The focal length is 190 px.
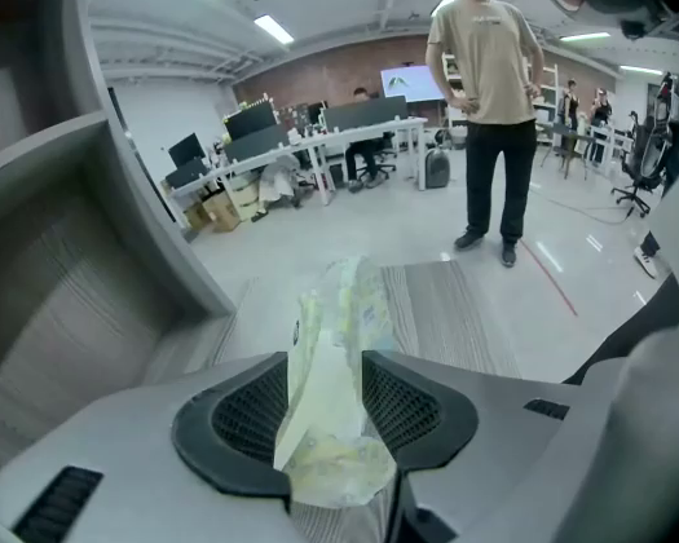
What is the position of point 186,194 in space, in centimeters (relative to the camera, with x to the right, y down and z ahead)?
(-256.4, -128.7, 257.0)

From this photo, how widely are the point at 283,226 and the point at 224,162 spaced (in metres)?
1.217

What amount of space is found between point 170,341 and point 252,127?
92.38 inches

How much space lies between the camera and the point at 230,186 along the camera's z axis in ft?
7.300

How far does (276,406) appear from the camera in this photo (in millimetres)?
93

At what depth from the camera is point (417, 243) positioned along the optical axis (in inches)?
58.57

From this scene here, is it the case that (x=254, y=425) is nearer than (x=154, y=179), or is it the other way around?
(x=254, y=425)

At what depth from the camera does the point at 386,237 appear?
63.95 inches

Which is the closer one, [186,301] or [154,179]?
[186,301]

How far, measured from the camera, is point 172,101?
1.968 meters

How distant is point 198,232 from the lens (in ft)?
8.845

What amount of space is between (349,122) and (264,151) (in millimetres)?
997

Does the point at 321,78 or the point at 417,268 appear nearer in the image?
the point at 417,268

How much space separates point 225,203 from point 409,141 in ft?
8.458

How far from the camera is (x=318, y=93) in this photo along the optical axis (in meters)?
3.276

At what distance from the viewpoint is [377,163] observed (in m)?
2.904

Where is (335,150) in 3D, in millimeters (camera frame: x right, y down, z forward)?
(-36, -2255, 3258)

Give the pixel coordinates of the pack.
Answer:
(339, 316)
